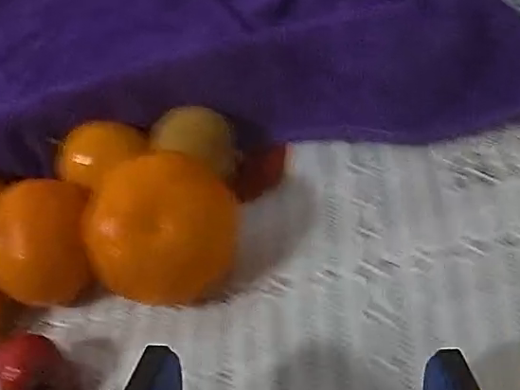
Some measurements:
Real dimensions only: which is smaller, the large orange seen at (x=159, y=223) or the small red fruit seen at (x=33, y=378)?
[A] the small red fruit
[B] the large orange
Answer: A
The purple towel seen at (x=280, y=2) stays put; to reach it, must the small red fruit seen at (x=33, y=378) move farther from the camera or closer to it?
[A] farther
[B] closer
Answer: A
which way does the purple towel seen at (x=280, y=2) need to move to get to the small red fruit seen at (x=33, y=378)? left or right?
[A] left
[B] right
Answer: A
To get the large orange seen at (x=159, y=223) over to the small red fruit seen at (x=33, y=378), would it have to go right or left in the image?
[A] right
[B] left
Answer: B
which direction in depth does the purple towel seen at (x=280, y=2) travel to get to the large orange seen at (x=159, y=223): farther from the camera or closer to it?
[A] farther
[B] closer
Answer: B
